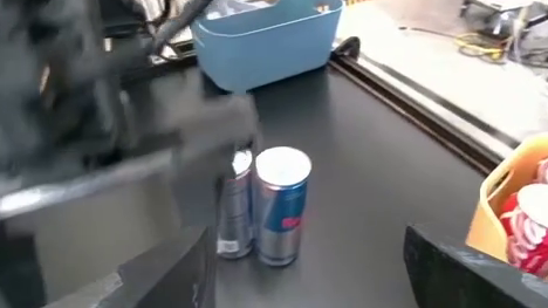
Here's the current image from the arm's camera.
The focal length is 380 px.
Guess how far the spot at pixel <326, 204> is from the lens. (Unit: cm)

~51 cm

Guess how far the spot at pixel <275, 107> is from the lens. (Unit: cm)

~69 cm

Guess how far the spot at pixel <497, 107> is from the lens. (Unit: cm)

~217 cm

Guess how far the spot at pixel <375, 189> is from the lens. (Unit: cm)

~53 cm

